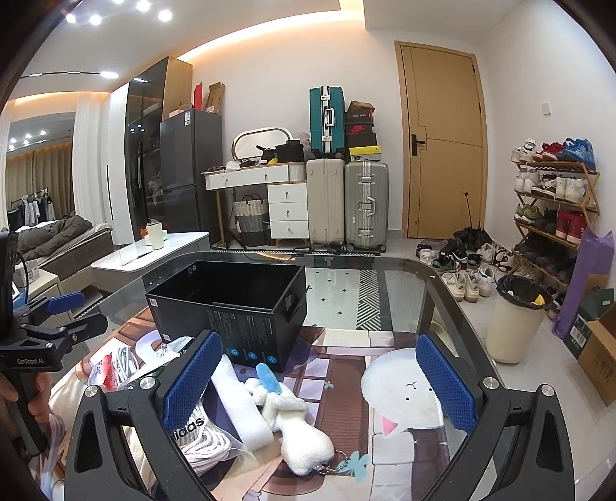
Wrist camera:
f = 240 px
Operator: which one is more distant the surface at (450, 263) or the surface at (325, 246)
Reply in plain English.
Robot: Between the surface at (450, 263) and the surface at (325, 246), the object deeper in the scene is the surface at (325, 246).
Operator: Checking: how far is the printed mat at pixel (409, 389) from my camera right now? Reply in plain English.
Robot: The distance between the lens and the printed mat at pixel (409, 389) is 0.19 m.
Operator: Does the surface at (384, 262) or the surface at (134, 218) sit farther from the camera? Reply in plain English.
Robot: Of the two, the surface at (384, 262) and the surface at (134, 218), the farther is the surface at (134, 218).
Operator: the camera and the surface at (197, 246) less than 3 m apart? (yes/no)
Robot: yes
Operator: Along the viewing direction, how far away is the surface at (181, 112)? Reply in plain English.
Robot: Along the camera's viewing axis, the surface at (181, 112) is 1.69 m out.
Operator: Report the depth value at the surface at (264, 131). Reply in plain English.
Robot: The z-distance from the camera to the surface at (264, 131) is 2.03 m.
